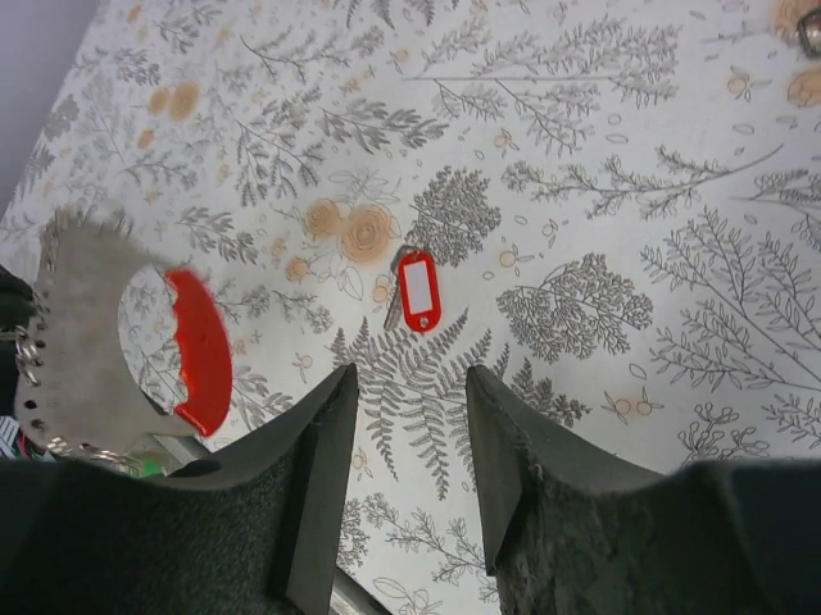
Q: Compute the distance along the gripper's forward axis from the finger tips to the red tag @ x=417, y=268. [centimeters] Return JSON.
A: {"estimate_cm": 12.8}
